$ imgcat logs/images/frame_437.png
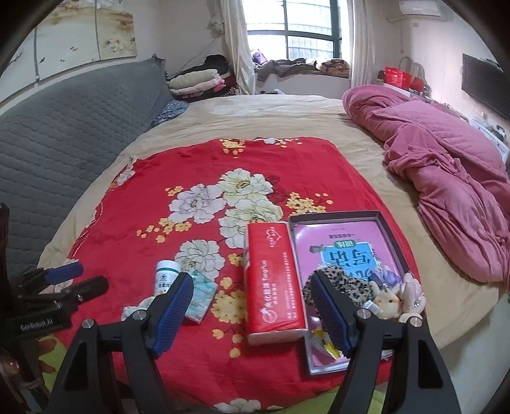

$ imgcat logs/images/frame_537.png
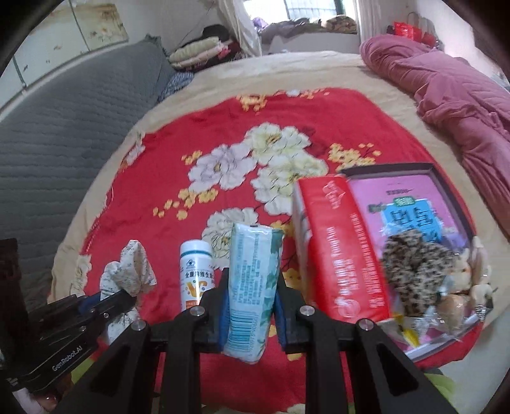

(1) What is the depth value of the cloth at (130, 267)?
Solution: 5.2 in
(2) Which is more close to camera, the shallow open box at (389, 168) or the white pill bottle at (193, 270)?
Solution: the white pill bottle
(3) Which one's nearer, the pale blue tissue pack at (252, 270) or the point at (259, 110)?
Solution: the pale blue tissue pack at (252, 270)
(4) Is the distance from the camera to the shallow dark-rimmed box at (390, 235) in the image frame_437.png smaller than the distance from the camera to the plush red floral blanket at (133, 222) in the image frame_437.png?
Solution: yes
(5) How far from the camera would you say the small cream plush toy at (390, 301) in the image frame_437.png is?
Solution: 9.2 in
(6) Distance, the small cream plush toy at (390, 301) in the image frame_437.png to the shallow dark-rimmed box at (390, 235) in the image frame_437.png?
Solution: 6.5 in
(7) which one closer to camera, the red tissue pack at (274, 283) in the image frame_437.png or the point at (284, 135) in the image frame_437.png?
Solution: the red tissue pack at (274, 283) in the image frame_437.png
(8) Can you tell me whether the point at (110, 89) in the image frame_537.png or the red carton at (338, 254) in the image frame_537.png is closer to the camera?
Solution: the red carton at (338, 254) in the image frame_537.png
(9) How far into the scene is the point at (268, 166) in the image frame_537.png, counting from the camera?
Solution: 14.8 in
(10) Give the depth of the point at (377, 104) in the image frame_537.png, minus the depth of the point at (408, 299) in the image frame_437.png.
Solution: 9.8 in
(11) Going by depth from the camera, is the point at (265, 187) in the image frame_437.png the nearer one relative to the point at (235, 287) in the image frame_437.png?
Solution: no
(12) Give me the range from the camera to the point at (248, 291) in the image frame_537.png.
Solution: 3.6 in
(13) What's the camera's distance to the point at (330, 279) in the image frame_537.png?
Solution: 6.2 in
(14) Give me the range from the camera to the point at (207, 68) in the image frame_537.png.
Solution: 51.0 in
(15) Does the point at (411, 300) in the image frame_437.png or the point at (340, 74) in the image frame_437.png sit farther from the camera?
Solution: the point at (340, 74) in the image frame_437.png
